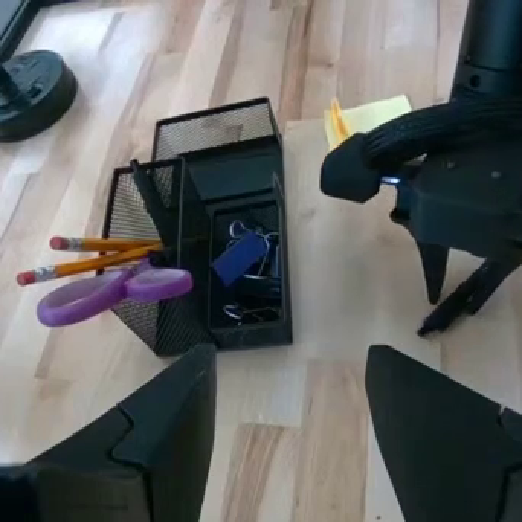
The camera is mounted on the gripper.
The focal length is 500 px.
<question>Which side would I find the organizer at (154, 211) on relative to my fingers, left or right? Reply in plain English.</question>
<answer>Pretty sure it's left.</answer>
